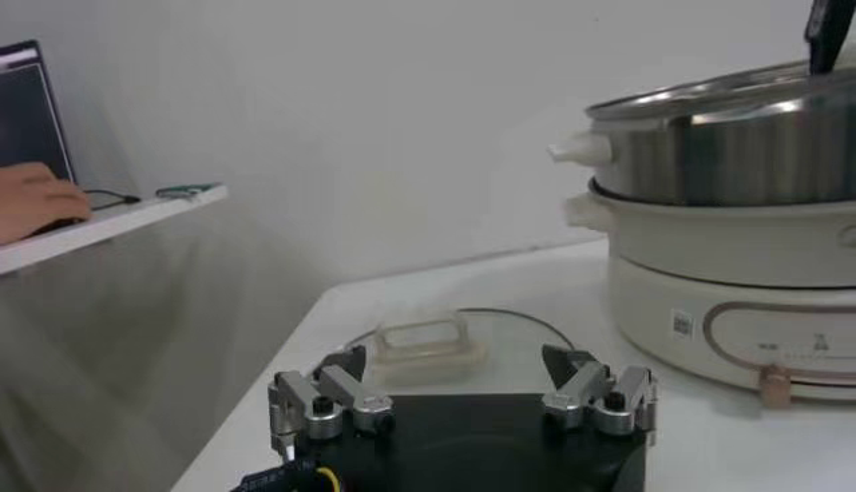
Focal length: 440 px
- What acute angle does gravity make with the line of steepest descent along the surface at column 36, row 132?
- 14 deg
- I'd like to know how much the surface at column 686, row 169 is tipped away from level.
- 89 deg
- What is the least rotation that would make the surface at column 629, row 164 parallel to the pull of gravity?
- 1 deg
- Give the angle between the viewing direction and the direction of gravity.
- 74 deg
